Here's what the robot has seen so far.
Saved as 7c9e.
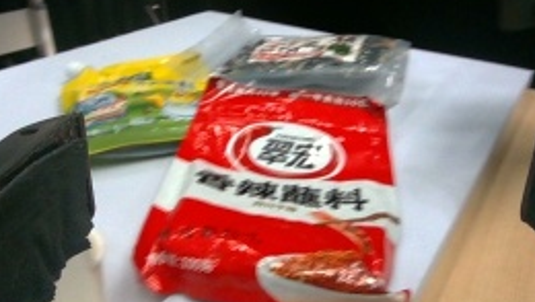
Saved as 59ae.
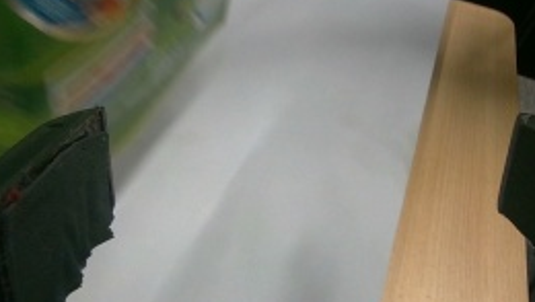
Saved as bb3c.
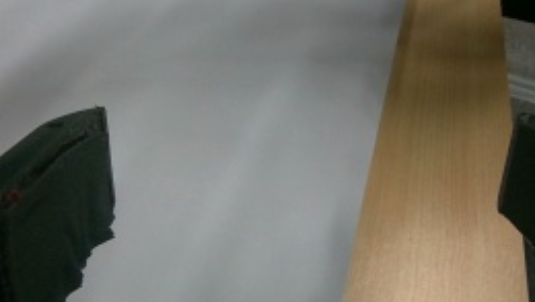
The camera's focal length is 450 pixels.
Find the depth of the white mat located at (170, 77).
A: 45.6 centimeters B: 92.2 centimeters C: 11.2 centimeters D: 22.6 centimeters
D

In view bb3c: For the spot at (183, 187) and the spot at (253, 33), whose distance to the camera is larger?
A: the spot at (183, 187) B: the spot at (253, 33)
B

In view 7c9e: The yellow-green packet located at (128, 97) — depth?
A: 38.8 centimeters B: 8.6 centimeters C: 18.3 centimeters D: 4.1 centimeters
A

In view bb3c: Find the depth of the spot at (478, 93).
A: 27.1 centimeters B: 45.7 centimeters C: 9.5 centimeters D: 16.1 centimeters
A

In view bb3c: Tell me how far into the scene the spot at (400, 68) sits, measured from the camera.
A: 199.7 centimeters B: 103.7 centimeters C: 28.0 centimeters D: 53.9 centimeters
C

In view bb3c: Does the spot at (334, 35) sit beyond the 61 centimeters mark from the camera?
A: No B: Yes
A

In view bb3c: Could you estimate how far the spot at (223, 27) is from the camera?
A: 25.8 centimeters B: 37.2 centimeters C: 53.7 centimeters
A

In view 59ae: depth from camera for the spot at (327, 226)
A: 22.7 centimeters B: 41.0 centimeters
A

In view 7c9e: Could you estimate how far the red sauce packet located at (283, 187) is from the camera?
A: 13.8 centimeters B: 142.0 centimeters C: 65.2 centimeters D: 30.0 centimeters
D

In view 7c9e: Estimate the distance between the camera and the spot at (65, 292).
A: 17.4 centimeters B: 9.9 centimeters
A

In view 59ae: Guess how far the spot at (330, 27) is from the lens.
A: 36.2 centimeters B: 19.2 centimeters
A

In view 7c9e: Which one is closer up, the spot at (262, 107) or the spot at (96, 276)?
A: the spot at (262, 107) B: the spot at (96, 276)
B

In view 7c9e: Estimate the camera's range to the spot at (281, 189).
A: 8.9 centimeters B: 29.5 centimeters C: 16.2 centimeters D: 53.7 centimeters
B

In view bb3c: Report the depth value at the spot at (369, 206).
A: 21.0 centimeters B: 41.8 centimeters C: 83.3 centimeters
A

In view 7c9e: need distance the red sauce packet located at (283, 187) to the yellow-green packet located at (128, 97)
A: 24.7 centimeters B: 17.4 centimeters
B

